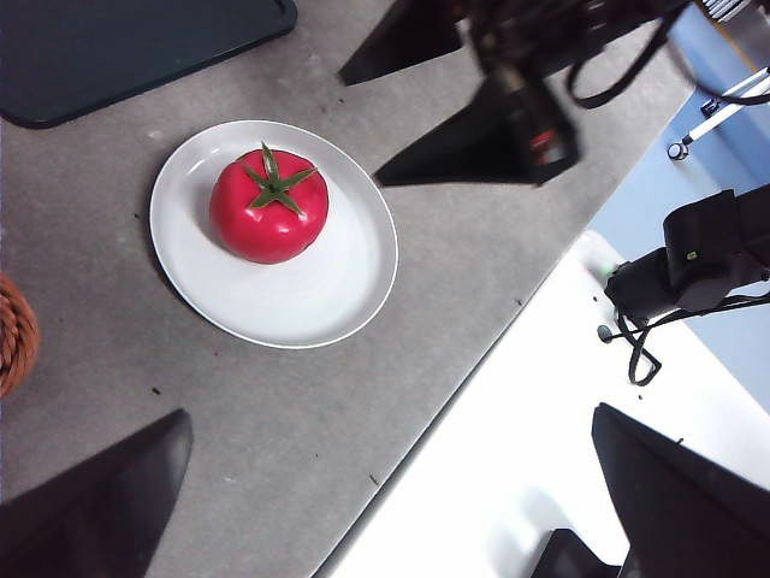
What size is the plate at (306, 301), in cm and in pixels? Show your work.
True span ~ 18.8 cm
Edges: (183, 144), (364, 325)
Span in pixels = sqrt((364 - 183)**2 + (325 - 144)**2) = 256 px
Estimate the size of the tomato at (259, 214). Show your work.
True span ~ 8.1 cm
Edges: (227, 247), (310, 164)
Span in pixels = sqrt((310 - 227)**2 + (247 - 164)**2) = 117 px
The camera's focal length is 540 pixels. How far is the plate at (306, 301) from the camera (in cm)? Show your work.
Distance from the camera = focal length * true span / span in pixels = 540 * 18.8 / 256 = 39.7 cm
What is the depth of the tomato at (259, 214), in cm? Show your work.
Distance from the camera = focal length * true span / span in pixels = 540 * 8.1 / 117 = 37.4 cm
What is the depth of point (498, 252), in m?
0.529
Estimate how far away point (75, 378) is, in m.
0.328
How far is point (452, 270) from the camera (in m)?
0.495
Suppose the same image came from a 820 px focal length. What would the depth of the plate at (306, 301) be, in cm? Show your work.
Distance from the camera = focal length * true span / span in pixels = 820 * 18.8 / 256 = 60.2 cm
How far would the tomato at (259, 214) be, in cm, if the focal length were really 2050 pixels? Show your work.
Distance from the camera = focal length * true span / span in pixels = 2050 * 8.1 / 117 = 141.9 cm
